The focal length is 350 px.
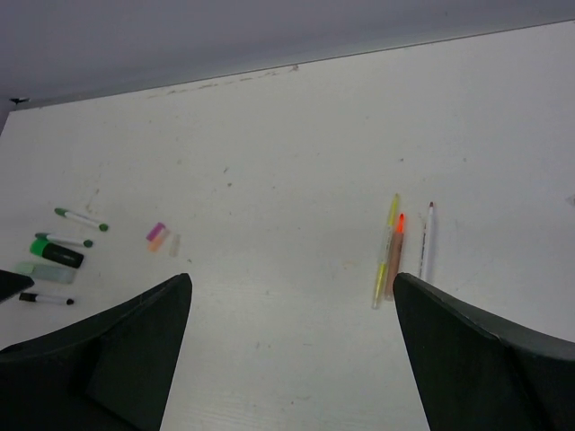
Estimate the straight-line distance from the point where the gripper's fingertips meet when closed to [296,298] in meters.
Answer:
0.304

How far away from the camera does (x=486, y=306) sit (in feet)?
1.243

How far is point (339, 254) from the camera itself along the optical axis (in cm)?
44.5

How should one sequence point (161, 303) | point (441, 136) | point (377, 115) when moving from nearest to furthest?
point (161, 303), point (441, 136), point (377, 115)

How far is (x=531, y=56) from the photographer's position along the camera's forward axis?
1.497 ft

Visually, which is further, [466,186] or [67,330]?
[466,186]

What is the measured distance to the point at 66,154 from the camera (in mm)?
658

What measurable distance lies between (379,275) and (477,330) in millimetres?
346

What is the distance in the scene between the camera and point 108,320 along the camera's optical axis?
0.301ft

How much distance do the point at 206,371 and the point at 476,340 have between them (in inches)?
16.88

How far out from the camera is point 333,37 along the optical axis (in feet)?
1.829

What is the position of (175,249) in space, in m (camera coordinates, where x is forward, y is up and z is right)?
(0.518, -0.041, -0.175)

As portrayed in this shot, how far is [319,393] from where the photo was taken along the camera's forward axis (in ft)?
1.310

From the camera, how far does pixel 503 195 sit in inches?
16.17

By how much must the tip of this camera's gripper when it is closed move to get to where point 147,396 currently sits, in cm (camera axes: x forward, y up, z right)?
(-4.6, -3.4, -4.2)

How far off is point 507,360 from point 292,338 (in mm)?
380

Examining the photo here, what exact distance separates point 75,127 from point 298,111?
452mm

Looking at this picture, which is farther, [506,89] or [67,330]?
[506,89]

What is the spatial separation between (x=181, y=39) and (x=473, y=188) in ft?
1.679

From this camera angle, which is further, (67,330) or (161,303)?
(161,303)

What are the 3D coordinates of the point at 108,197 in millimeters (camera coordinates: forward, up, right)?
(591, 39, -314)

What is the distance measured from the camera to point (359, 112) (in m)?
0.504

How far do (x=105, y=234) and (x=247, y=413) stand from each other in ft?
1.172

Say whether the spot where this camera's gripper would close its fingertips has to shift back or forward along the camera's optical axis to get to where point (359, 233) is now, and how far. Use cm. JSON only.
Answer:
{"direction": "forward", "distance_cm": 29.7}

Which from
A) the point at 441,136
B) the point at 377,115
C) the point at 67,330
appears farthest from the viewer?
the point at 377,115

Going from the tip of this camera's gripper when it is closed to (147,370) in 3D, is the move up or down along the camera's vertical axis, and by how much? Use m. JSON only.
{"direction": "down", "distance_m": 0.026}

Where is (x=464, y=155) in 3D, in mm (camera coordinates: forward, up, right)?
(439, 82, 212)
